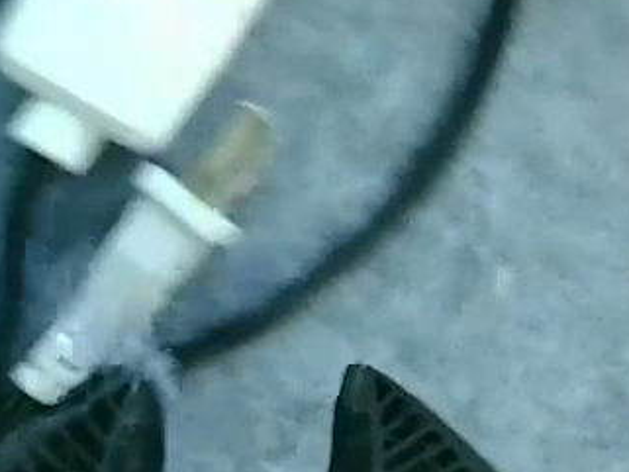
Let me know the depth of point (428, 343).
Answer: 15 cm.
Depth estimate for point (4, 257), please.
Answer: It's 13 cm away.
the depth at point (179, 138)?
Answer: The depth is 14 cm.
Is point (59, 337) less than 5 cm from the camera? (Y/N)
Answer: N
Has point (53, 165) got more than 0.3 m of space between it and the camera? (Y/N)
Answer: N
